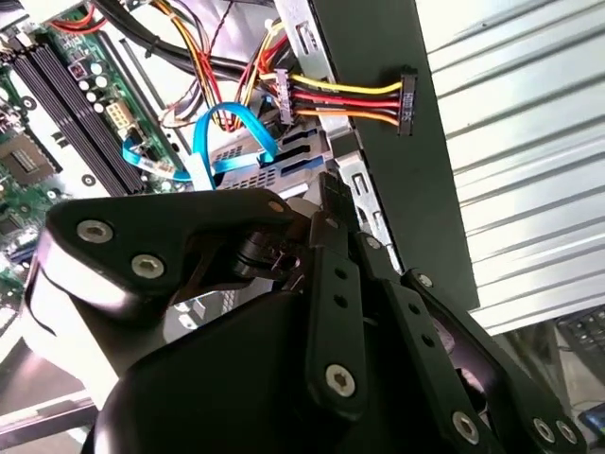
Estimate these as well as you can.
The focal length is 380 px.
Q: From this vantage point, how far off is the surface at (184, 226)? Use a full sentence.
A: The estimated depth of the surface at (184, 226) from the camera is 0.087 m.
Q: Which sits in front relative to the camera, the surface at (75, 43) or the surface at (224, 439)? Use a full sentence.
A: Looking at the surface at (75, 43) and the surface at (224, 439), what sits nearer the lens is the surface at (224, 439).
Q: So is the surface at (107, 238) further from the camera than 0.092 m, would you say? Answer yes or no.
A: No.
Q: How far off is the surface at (506, 410) from the surface at (424, 114)? Use a full sentence.
A: The direct distance between the surface at (424, 114) and the surface at (506, 410) works out to 0.118 m.
Q: Estimate the camera's range to the surface at (424, 114). Use a full sentence.
A: From the lens, the surface at (424, 114) is about 0.161 m away.
Q: What distance separates the surface at (453, 320) from the camera? Use a full sentence.
A: The distance between the lens and the surface at (453, 320) is 0.109 m.
Q: Check: the surface at (506, 410) nearer than 0.04 m to camera? Answer yes or no.
A: No.
Q: Could you tell me how far apart the surface at (107, 238) and the surface at (184, 226) really are? Use a full sentence.
A: Between the surface at (107, 238) and the surface at (184, 226), the distance is 0.018 m.
